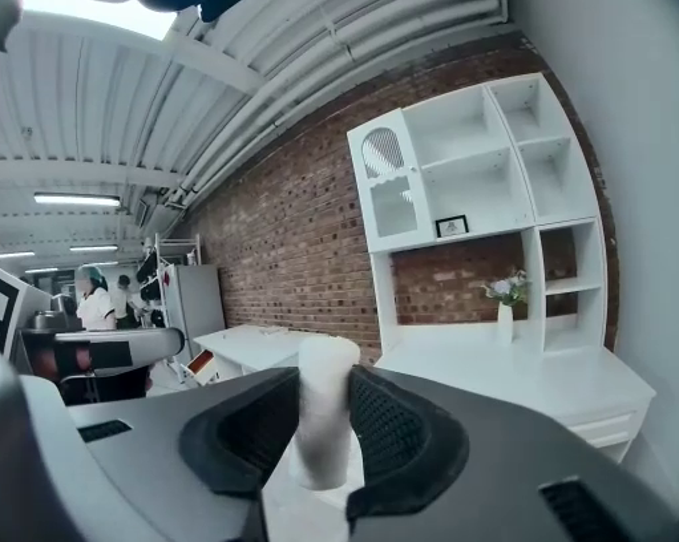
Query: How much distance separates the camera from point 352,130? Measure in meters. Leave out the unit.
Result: 0.90
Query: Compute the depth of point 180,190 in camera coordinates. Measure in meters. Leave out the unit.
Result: 1.99
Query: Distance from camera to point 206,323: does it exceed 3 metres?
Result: nope
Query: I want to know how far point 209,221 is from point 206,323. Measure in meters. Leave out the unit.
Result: 1.38
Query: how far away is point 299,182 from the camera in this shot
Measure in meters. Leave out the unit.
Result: 1.52
